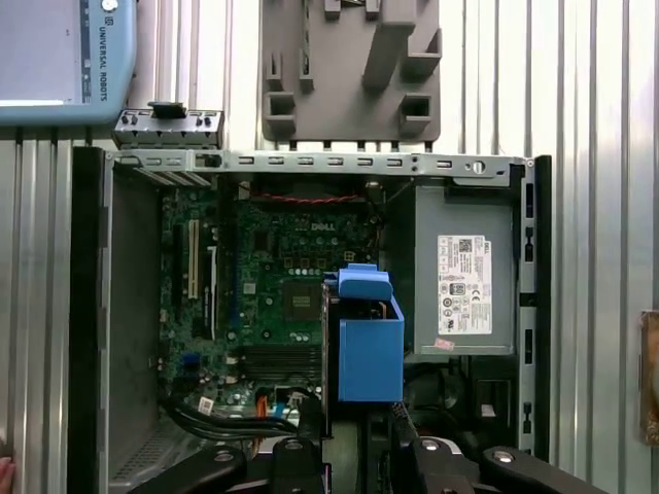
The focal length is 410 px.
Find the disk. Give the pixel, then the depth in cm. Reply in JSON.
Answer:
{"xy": [371, 351], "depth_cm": 12.7}

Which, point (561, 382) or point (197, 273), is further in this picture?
point (561, 382)

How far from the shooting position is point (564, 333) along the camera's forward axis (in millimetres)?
479

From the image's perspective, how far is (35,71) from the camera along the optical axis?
1.451 feet

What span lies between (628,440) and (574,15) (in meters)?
0.514

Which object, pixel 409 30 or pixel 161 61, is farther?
pixel 161 61

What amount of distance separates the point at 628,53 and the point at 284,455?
1.998 ft

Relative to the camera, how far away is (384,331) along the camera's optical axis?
127 mm

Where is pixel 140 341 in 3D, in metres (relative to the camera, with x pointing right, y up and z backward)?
(-0.192, -0.091, -0.412)

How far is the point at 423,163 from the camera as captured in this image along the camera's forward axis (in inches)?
11.97

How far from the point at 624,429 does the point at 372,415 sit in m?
0.511

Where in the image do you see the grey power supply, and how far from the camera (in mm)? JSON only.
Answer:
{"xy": [463, 283], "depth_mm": 319}

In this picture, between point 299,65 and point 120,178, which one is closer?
point 120,178

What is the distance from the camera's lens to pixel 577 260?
0.480m

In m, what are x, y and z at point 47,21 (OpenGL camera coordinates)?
(-0.308, 0.253, -0.441)

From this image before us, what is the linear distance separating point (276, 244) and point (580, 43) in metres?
0.437

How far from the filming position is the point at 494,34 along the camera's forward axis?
484 millimetres

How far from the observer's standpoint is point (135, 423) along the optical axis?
15.67 inches

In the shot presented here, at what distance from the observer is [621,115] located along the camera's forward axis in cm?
48.5
